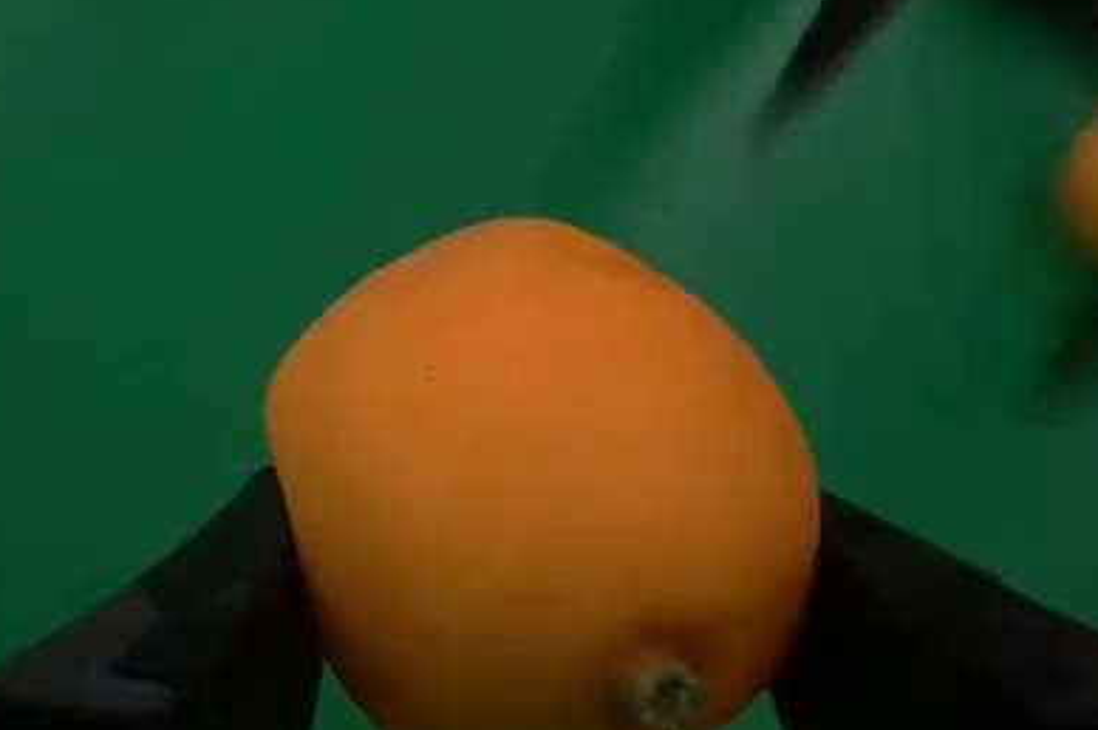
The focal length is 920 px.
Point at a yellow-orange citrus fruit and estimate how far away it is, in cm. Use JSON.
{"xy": [544, 454], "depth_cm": 7.7}
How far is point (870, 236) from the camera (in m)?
0.454
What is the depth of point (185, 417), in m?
0.299
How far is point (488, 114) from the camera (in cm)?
40.4
